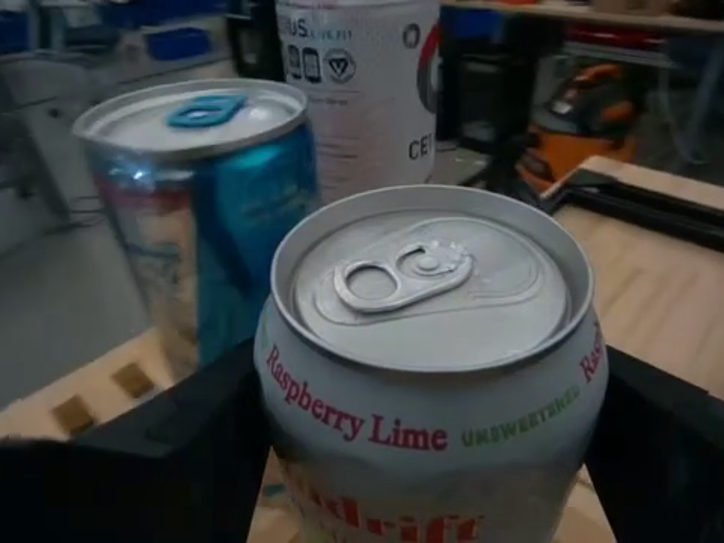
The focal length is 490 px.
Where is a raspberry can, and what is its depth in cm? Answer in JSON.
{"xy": [427, 394], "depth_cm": 7.0}
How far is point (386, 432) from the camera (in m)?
0.071
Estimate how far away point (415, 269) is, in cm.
8.4
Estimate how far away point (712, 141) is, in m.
2.883
